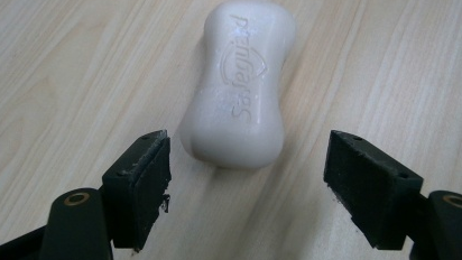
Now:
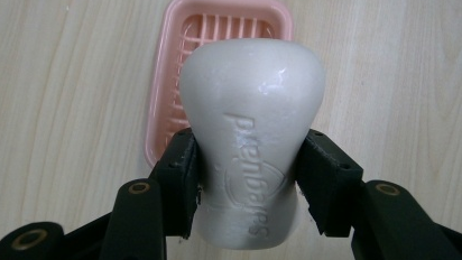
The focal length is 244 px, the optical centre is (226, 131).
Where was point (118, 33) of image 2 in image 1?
out of view
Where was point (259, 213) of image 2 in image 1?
moved
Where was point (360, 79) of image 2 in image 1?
out of view
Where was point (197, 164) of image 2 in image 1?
on the gripper
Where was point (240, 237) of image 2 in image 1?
moved
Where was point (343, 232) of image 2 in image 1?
on the gripper
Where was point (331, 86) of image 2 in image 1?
out of view
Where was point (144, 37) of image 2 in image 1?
out of view
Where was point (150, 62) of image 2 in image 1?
out of view
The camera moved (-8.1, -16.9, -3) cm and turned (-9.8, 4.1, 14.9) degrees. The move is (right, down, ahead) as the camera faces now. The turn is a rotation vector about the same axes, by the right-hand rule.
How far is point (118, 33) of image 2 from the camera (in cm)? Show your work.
In image 1: out of view, so can't triangulate
Depth: about 19.7 cm
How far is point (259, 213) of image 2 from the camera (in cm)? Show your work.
In image 1: it moved, so can't triangulate
Depth: about 8.6 cm
